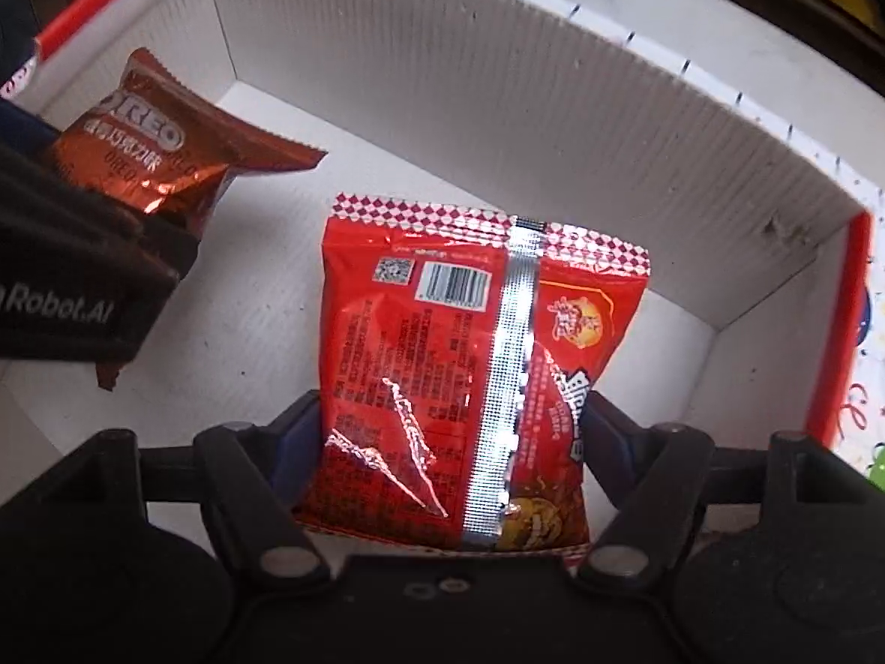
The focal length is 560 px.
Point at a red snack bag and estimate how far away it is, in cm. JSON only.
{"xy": [469, 330], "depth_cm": 14.0}
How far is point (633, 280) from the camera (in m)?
0.150
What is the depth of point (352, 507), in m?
0.125
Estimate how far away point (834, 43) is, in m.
1.437
